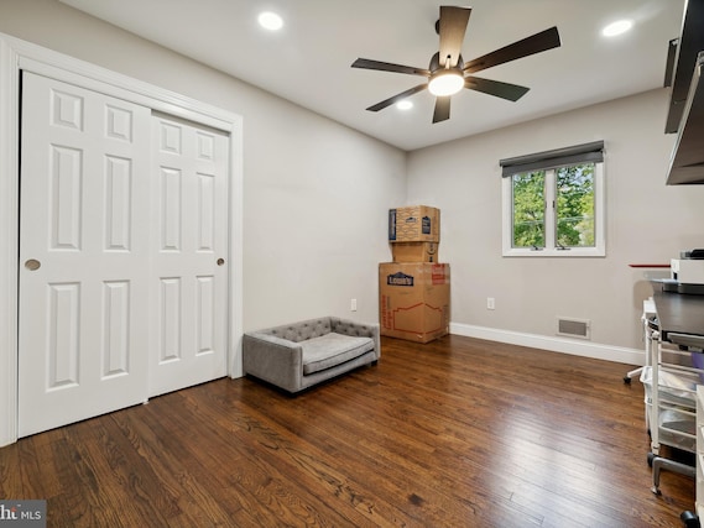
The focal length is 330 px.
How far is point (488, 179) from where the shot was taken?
403 cm

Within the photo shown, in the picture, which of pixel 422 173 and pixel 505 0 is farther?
pixel 422 173

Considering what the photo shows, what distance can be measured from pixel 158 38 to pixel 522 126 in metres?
3.66

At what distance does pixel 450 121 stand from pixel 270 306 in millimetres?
2861

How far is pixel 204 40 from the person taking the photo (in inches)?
92.4

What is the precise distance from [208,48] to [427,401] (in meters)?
3.07

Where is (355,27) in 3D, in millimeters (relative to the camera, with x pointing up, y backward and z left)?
(1606, -2212, -27)

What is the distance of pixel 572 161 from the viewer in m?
3.41

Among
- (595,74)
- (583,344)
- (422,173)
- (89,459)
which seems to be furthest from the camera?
(422,173)

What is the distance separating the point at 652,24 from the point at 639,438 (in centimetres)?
260

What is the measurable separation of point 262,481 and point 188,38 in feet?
9.33

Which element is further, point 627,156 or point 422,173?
point 422,173

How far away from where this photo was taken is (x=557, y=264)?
356cm

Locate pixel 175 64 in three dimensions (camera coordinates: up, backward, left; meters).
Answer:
(1.52, -2.50, 1.35)

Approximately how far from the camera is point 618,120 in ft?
10.4

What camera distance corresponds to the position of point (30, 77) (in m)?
1.90

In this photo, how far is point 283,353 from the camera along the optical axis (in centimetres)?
247

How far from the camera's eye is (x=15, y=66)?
1837 mm

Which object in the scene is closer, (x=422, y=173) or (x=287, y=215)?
(x=287, y=215)

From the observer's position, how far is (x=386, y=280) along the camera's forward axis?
4264 millimetres

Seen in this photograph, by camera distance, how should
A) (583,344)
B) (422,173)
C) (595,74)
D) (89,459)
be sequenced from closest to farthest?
(89,459) < (595,74) < (583,344) < (422,173)

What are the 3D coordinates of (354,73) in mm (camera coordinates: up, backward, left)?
(1622, -2771, -24)

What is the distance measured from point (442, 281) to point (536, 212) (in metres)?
1.35
